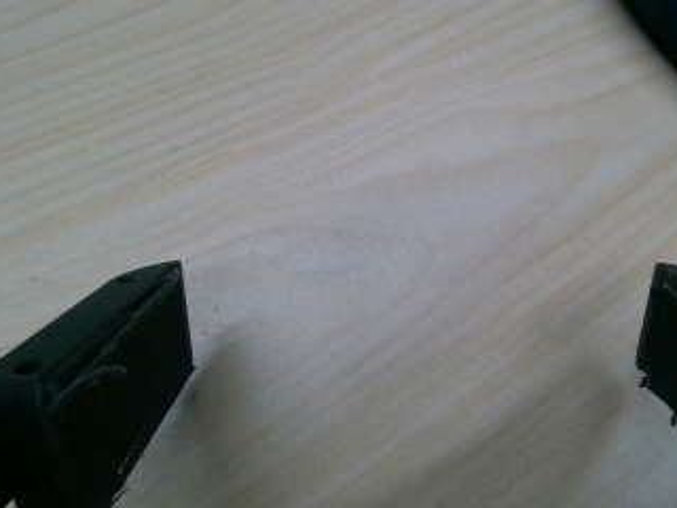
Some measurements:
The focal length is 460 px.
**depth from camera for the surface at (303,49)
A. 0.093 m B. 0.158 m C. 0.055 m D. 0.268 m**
B.

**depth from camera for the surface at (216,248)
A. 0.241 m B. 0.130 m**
B.

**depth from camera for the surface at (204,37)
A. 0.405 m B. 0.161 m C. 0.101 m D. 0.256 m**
B.

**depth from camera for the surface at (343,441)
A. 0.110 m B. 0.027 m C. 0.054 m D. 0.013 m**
A.

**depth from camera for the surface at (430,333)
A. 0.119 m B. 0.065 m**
A.

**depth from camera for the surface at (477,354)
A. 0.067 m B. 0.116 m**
B.

